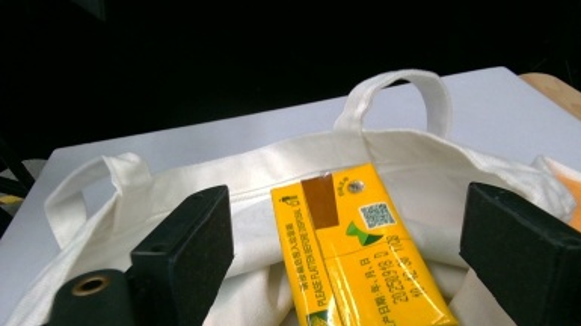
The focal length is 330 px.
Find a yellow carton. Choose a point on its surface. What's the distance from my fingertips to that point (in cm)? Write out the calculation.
Where the fingertips would meet: pixel (345, 200), depth ≈ 11.2 cm
Yellow carton: pixel (376, 317), depth ≈ 8.4 cm
Ahead = object depth − fingertip depth = 8.4 − 11.2 = -2.8 cm
Right of the fingertips ≈ 0.6 cm
Down from the fingertips ≈ 2.8 cm
Straight-line distance = √(ahead² + right² + down²) = √((-2.8)² + 0.6² + 2.8²) = 4.0 cm
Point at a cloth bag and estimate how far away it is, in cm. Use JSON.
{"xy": [427, 166], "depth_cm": 17.7}
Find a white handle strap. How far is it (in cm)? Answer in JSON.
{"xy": [424, 79], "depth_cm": 20.3}
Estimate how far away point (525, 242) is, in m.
0.071
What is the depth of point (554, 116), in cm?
31.0
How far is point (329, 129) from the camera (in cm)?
32.5
